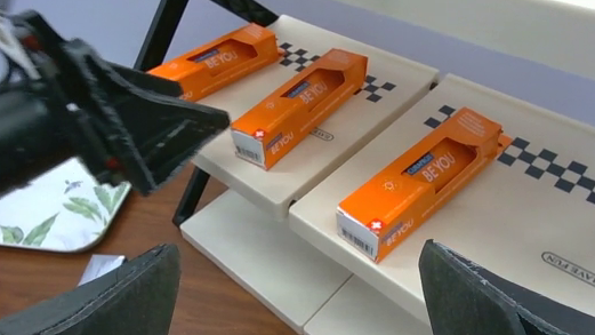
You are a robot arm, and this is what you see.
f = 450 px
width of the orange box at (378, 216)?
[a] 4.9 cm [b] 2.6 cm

a

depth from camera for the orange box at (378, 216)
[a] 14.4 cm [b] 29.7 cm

b

